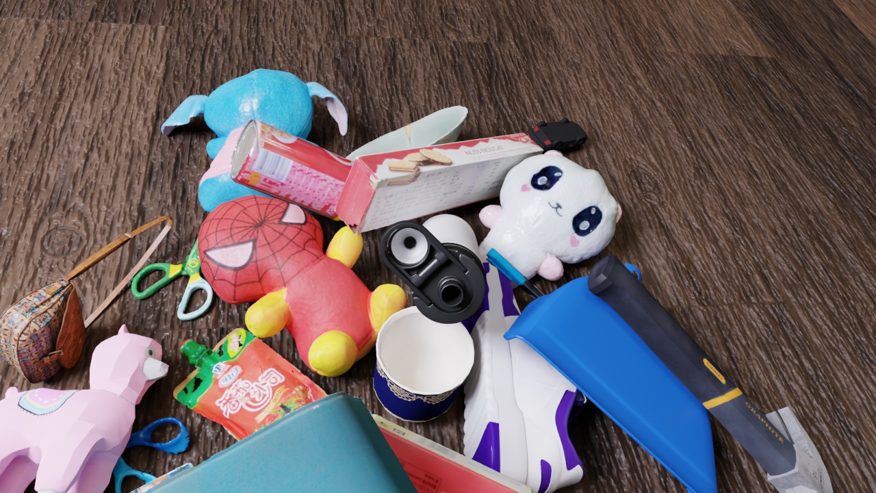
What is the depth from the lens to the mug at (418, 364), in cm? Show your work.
Edges: (415, 306), (415, 422)
Physical size parallel to the image plane ~ 10.8 cm
Apparent size = 422 - 306 = 116 px
Focal length ~ 630 px
Depth = focal length * physical size / apparent size = 630 * 10.8 / 116 = 58.7 cm
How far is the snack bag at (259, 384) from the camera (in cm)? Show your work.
Edges: (183, 342), (289, 413)
Physical size parallel to the image plane ~ 11.7 cm
Apparent size = sqrt((289 - 183)**2 + (413 - 342)**2) = 128 px
Depth = focal length * physical size / apparent size = 630 * 11.7 / 128 = 57.6 cm
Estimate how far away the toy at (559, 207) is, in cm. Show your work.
Edges: (479, 214), (622, 214)
Physical size parallel to the image plane ~ 16.5 cm
Apparent size = 622 - 479 = 143 px
Depth = focal length * physical size / apparent size = 630 * 16.5 / 143 = 72.7 cm
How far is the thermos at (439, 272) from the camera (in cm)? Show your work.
Edges: (403, 221), (471, 316)
Physical size parallel to the image plane ~ 11.1 cm
Apparent size = sqrt((471 - 403)**2 + (316 - 221)**2) = 117 px
Depth = focal length * physical size / apparent size = 630 * 11.1 / 117 = 59.8 cm
